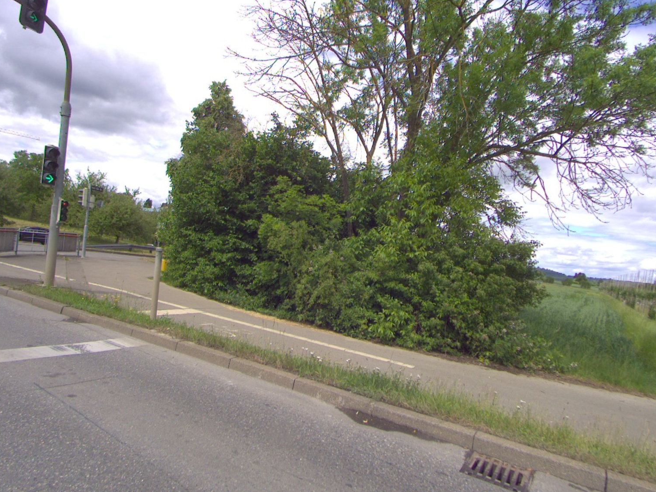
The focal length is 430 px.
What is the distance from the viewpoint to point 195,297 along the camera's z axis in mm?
12845

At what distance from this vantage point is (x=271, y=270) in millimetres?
12206

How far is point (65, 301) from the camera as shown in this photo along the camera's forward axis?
25.1 ft

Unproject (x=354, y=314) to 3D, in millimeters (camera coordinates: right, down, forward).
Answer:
(642, 1592, 10395)

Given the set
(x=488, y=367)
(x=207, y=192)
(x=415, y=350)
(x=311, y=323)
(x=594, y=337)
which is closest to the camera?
(x=488, y=367)

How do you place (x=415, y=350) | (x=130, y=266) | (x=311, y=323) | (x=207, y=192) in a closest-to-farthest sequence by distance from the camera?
(x=415, y=350), (x=311, y=323), (x=207, y=192), (x=130, y=266)

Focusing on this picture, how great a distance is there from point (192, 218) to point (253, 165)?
107 inches

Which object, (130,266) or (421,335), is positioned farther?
(130,266)

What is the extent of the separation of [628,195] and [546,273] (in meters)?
2.99

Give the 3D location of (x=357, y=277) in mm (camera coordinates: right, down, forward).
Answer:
(726, 768, 10810)

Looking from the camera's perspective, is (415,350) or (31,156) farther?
(31,156)

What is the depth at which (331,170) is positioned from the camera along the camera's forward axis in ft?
49.8

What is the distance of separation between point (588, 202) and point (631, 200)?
3.04 metres

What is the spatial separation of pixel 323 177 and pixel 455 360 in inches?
348

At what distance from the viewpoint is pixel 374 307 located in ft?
35.7

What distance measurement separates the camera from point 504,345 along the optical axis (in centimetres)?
946

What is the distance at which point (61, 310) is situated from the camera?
7398 mm

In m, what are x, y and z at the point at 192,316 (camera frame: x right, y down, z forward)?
(-3.08, 1.54, 9.60)

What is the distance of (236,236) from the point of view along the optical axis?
43.4ft

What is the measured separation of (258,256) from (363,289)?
14.4ft

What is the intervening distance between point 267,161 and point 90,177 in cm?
4328

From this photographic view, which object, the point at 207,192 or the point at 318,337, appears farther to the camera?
the point at 207,192

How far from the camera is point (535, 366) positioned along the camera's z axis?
938cm
